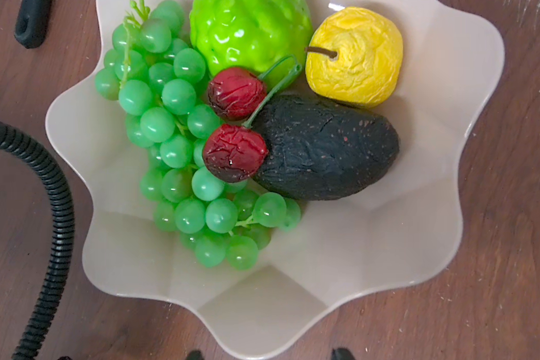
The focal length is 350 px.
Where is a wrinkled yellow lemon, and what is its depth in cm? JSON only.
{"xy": [356, 56], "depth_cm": 17.1}
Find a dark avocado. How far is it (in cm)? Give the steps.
Location: (323, 148)
Endpoints: (261, 135), (388, 170)
Size in pixels = √((388 − 261)² + (170 − 135)²) = 132 px
True size ≈ 6.9 cm
Distance = focal length × true size ÷ size in pixels = 350 × 6.9 ÷ 132 = 18.3 cm
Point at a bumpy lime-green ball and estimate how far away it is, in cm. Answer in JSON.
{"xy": [251, 17], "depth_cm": 18.4}
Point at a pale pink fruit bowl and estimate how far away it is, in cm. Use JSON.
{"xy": [409, 245], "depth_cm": 16.7}
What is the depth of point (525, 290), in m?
0.200
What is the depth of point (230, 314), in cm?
18.2
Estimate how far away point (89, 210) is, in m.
0.279
